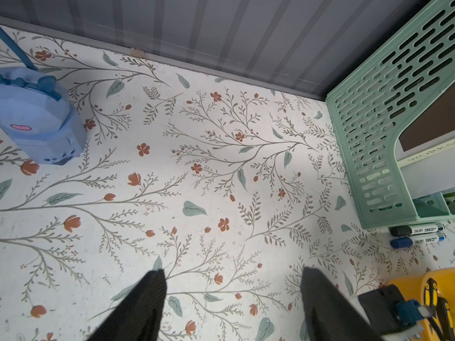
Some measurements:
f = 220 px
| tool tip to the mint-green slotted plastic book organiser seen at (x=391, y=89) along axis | 28.1 cm |
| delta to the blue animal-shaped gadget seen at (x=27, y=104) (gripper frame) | 15.8 cm left, 4.6 cm up, 10.7 cm forward |
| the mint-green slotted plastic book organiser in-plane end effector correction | 24.9 cm right, 2.4 cm up |
